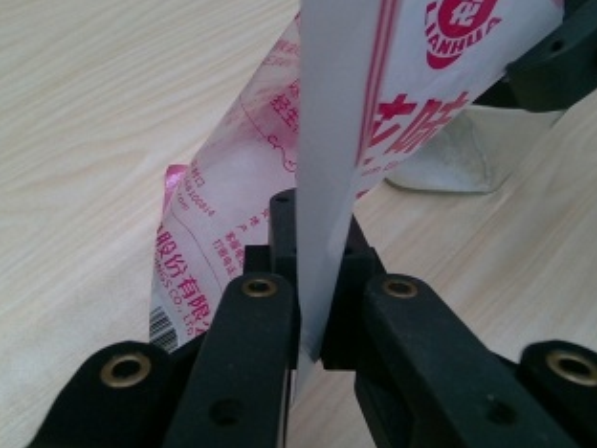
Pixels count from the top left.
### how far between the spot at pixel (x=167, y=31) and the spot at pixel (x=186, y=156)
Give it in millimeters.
About 118 millimetres

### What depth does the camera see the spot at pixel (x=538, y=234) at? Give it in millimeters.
About 232 millimetres

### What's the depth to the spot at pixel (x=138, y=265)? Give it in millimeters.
About 195 millimetres

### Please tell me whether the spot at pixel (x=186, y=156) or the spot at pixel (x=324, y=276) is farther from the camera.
The spot at pixel (x=186, y=156)

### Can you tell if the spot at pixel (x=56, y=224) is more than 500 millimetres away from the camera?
No

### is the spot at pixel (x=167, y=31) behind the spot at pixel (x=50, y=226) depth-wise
Yes

